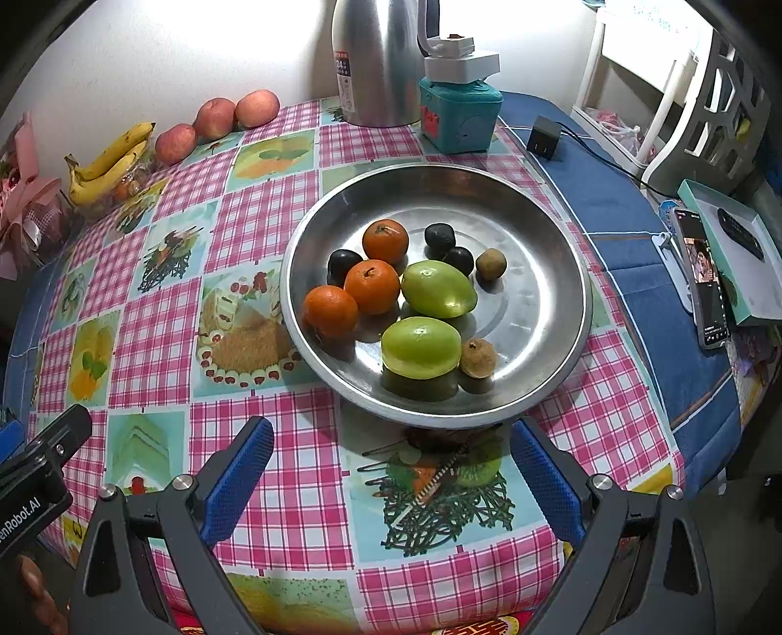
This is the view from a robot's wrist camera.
which one is shorter in length in real life, the metal bowl at column 533, row 314 or the small round brown fruit at column 479, row 355?
(A) the small round brown fruit
(B) the metal bowl
A
Where the green fruit at column 435, row 287 currently is, that's where the small round brown fruit at column 479, row 355 should go; what's the move in the camera's left/right, up/down and forward/back directions?
(A) 26 mm to the left, 43 mm down, 9 mm forward
(B) 26 mm to the right, 43 mm up, 9 mm forward
(C) 26 mm to the right, 43 mm down, 9 mm forward
(D) 26 mm to the left, 43 mm up, 9 mm forward
D
State which way the metal bowl at column 533, row 314 must move sideways for it to be horizontally centred in the photo.
(A) right
(B) left
B
